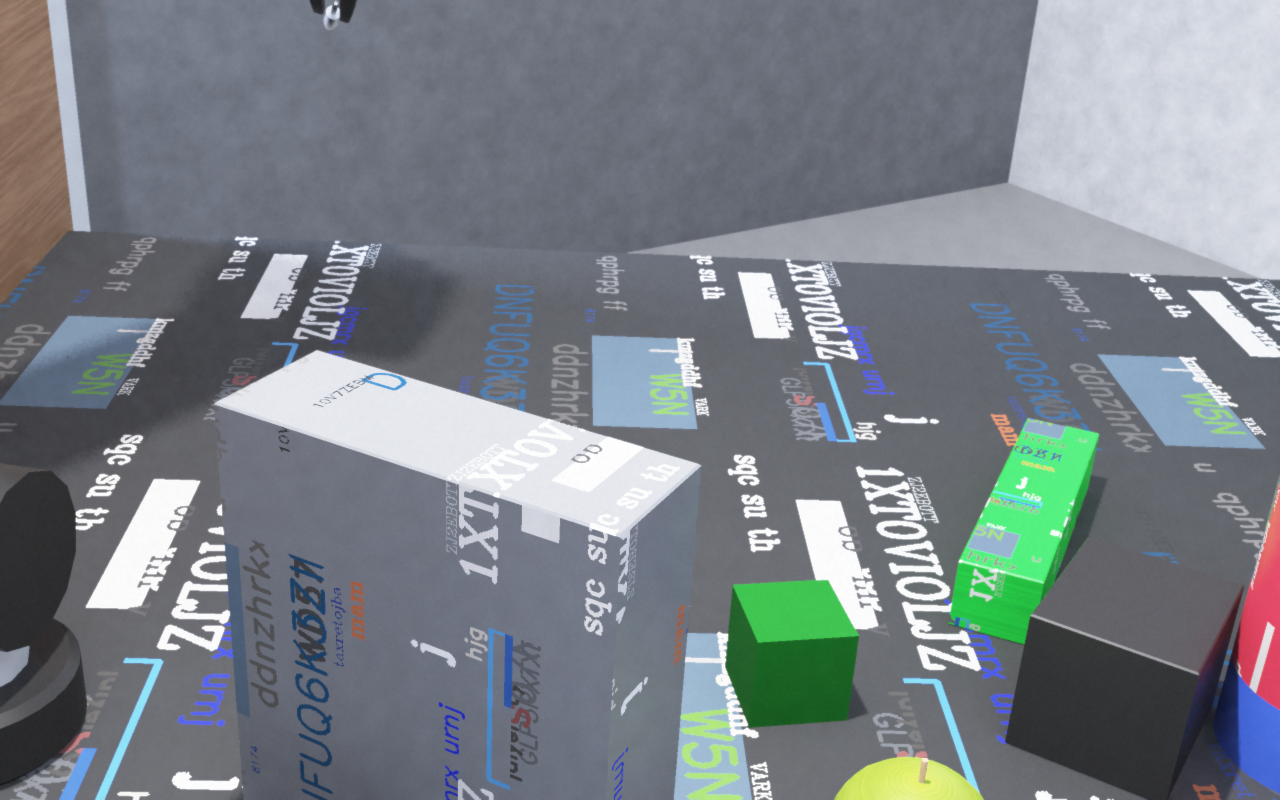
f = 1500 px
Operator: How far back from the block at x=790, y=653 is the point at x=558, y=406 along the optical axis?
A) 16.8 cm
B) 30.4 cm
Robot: B) 30.4 cm
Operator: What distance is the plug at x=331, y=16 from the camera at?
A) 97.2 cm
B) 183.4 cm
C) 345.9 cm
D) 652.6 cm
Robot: A) 97.2 cm
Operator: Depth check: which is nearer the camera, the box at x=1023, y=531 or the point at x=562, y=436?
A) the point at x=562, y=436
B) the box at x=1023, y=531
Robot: A) the point at x=562, y=436
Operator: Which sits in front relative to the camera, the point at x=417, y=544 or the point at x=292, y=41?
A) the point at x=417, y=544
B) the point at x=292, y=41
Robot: A) the point at x=417, y=544
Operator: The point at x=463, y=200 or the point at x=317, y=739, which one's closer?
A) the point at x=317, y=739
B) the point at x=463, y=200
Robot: A) the point at x=317, y=739
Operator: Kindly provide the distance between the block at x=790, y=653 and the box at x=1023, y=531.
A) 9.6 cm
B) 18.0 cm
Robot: B) 18.0 cm
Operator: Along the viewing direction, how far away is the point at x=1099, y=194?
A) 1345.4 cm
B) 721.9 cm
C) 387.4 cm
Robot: C) 387.4 cm
